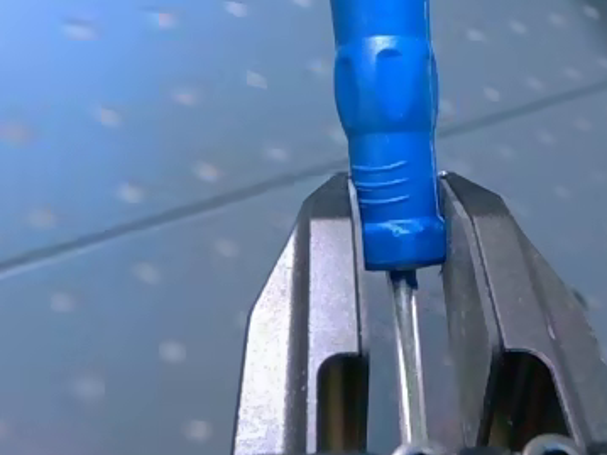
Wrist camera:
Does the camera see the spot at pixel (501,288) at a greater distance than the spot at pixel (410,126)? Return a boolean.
False
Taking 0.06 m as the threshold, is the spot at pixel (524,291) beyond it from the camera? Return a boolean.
True
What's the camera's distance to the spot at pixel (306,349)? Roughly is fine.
Estimated at 0.09 m.
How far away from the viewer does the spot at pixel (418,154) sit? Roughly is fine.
Its depth is about 0.12 m.
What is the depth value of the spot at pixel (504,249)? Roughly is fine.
Around 0.10 m.
